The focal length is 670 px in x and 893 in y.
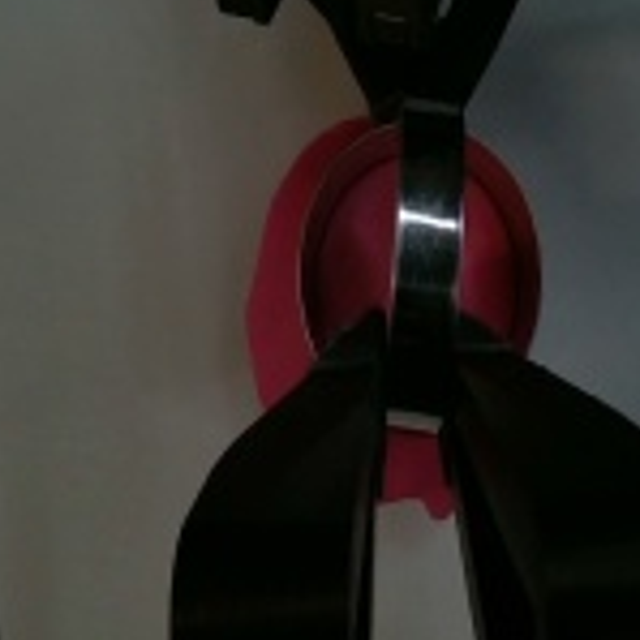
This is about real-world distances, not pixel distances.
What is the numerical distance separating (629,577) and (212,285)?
161mm

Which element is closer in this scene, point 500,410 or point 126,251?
point 500,410

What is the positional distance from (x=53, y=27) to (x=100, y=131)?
29 millimetres

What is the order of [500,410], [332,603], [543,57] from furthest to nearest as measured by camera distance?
[543,57] → [500,410] → [332,603]

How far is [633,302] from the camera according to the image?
0.682 ft

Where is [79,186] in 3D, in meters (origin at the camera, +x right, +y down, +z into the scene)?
(-0.075, -0.032, 0.214)

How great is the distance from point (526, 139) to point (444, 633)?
0.120 metres

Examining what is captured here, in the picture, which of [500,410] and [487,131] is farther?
[487,131]

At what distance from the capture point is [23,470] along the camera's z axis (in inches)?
8.65

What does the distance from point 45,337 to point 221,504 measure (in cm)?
15.7

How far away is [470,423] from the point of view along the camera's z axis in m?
0.102

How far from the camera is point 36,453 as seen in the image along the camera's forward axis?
0.719ft

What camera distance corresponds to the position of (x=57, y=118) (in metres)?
0.214

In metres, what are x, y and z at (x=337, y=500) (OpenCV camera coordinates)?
(0.002, 0.016, 0.080)

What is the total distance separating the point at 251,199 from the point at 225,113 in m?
0.022

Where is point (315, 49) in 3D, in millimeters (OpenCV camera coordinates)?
(-1, -64, 208)

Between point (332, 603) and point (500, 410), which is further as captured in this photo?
point (500, 410)

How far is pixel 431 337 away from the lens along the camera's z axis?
0.106 meters

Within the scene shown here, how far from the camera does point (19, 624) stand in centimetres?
22.2

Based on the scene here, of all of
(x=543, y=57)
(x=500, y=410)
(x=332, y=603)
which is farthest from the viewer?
(x=543, y=57)

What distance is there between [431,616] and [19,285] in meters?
0.152

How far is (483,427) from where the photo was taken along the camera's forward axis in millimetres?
93

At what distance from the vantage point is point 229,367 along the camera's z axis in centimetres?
21.5
